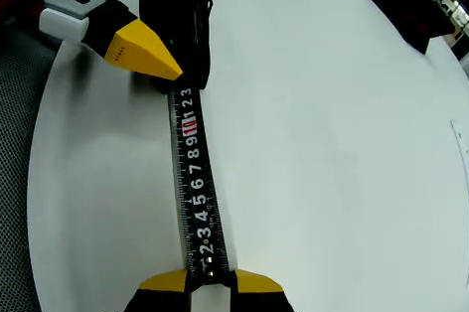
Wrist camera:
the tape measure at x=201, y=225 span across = 2.2 cm
